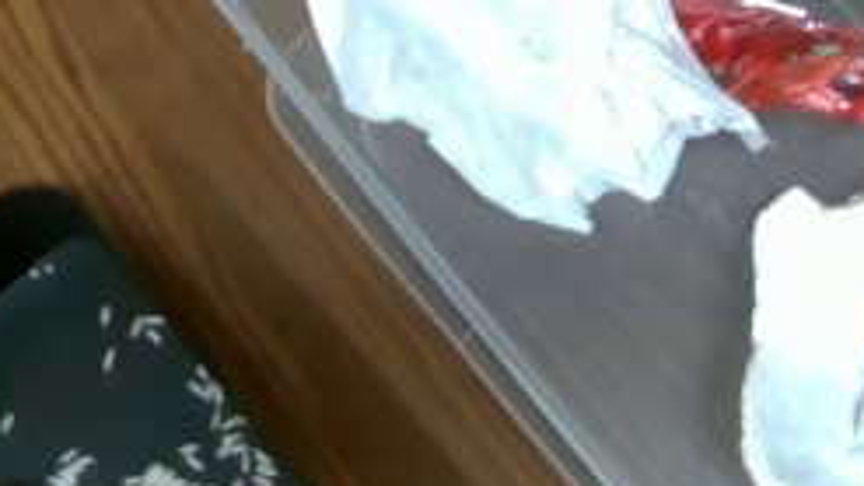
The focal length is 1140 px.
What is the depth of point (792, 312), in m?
0.344
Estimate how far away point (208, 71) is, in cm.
41.5
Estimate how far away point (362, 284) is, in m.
0.386
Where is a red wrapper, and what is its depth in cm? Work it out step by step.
Position in the image: (792, 61)
Edges: (781, 108), (800, 12)
Size in pixels = sqrt((800 - 781)^2 + (108 - 12)^2) = 98 px
Real size ≈ 3.2 cm
Depth = focal length * real size / size in pixels = 1140 * 3.2 / 98 = 37.2 cm
